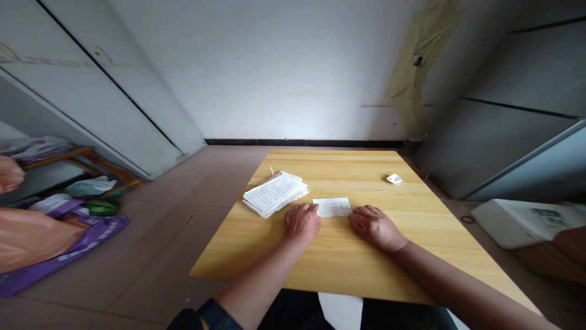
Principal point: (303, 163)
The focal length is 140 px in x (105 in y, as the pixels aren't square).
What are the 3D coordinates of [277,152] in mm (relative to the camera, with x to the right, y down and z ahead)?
(-131, -71, 719)

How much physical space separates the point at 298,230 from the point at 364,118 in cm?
151.5

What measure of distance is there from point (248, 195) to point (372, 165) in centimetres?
47.3

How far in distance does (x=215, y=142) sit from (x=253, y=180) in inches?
72.92

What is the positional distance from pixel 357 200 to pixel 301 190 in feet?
0.562

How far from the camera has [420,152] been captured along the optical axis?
1260mm

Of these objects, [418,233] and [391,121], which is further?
[391,121]

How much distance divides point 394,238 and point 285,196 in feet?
0.903

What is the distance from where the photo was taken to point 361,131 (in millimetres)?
1544

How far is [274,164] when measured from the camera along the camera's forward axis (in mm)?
614

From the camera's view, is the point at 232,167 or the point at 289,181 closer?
the point at 289,181

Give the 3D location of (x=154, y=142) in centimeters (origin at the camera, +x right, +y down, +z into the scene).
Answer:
(-138.0, -25.2, 133.0)

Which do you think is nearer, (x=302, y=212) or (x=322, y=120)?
(x=302, y=212)

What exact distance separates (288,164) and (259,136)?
1295 millimetres

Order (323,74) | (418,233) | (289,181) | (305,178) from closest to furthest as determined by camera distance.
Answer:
(418,233), (289,181), (305,178), (323,74)

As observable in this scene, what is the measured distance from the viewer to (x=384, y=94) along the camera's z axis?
125.8 cm

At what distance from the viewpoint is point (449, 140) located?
1031 mm

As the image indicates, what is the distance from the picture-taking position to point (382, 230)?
0.966ft

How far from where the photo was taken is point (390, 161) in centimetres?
59.5

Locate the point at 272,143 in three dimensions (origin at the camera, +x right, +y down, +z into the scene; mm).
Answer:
(-410, -333, 1848)

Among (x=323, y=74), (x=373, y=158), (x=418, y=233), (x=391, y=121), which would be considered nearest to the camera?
(x=418, y=233)

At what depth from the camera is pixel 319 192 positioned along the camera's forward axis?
0.462m

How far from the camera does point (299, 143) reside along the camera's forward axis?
1.781 metres
